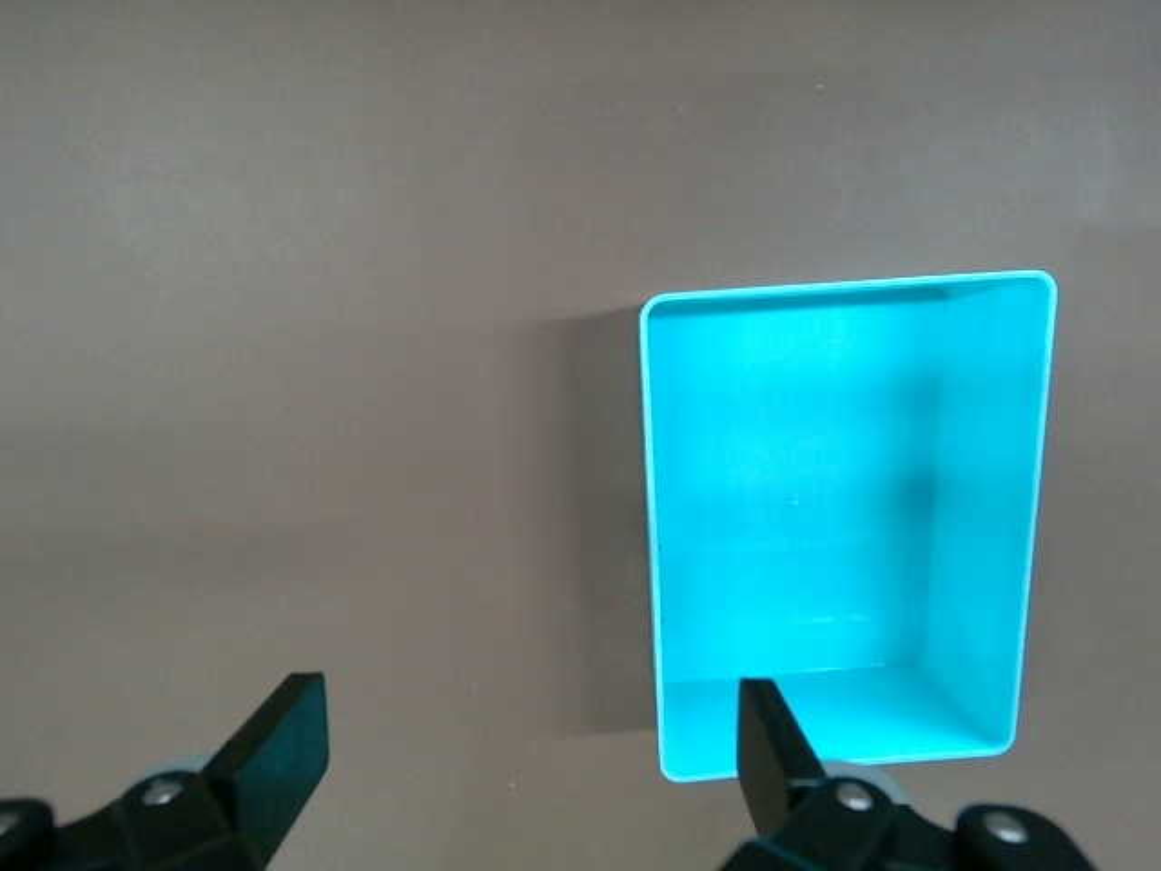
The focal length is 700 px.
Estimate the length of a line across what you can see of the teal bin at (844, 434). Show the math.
Actual size ≈ 25.2 cm
Edge pixels: (651, 535), (1035, 517)
Size in the image = √((1035 - 651)² + (535 - 517)²) = 384 px
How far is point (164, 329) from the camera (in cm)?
48.3
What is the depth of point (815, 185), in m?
0.478
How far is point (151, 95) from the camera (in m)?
0.452
